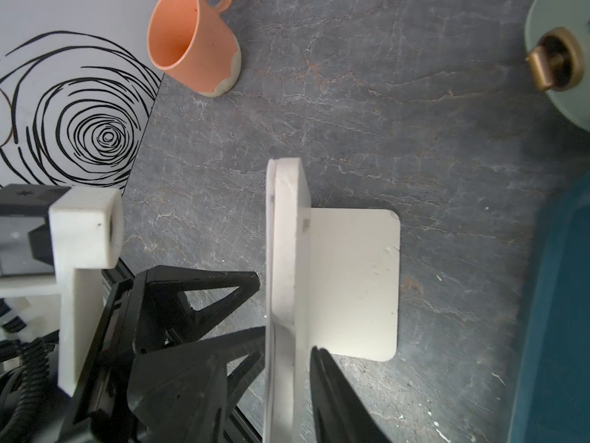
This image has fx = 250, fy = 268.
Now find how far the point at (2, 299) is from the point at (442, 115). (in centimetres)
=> approx. 34.1 centimetres
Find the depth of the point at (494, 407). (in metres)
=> approx. 0.241 metres
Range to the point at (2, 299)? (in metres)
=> approx. 0.097 metres
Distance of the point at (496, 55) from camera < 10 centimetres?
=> no
